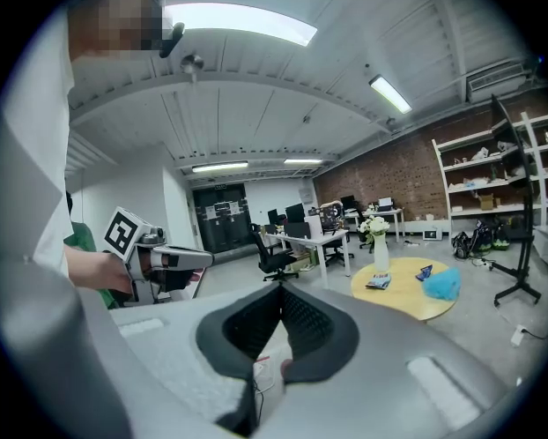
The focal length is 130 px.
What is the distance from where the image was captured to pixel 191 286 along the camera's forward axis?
2.161 meters

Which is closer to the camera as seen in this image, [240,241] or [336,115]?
[336,115]

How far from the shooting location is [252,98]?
1.496 meters

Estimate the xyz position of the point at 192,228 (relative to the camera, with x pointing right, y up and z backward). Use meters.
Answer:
(-2.435, -0.279, -3.652)

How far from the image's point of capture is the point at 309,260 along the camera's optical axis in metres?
2.660

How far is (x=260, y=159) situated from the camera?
10.585 ft

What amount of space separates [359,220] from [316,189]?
2559 mm

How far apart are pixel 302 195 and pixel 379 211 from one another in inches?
123.13

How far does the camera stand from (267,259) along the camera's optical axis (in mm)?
1991

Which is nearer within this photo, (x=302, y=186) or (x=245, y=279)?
(x=245, y=279)

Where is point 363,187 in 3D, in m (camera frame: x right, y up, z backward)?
(2.794, 1.010, -3.615)

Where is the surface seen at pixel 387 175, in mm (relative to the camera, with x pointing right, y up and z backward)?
(3091, 1199, -2857)

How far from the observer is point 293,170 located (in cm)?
474.9

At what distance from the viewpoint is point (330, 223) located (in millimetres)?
1775

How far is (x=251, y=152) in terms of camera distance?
3135 mm

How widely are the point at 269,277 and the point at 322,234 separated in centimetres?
131.1

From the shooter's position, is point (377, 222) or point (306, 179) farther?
point (306, 179)

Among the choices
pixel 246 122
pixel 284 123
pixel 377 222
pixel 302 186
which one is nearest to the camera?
pixel 377 222

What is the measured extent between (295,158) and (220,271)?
11.879 feet

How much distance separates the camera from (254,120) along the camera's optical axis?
6.593 feet

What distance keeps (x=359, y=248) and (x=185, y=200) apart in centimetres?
457.0

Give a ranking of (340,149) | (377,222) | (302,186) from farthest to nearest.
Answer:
1. (302,186)
2. (340,149)
3. (377,222)

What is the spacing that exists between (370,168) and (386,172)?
0.512m
